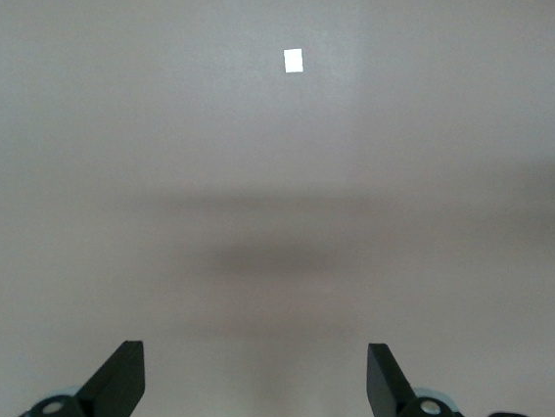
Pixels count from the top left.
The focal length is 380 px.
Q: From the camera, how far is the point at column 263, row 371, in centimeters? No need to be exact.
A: The camera is 65 cm from the point at column 263, row 371.
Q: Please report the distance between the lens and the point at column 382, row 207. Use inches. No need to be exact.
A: 23 in, roughly.
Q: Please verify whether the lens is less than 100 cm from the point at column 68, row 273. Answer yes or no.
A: yes
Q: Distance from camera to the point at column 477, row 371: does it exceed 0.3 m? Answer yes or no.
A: yes
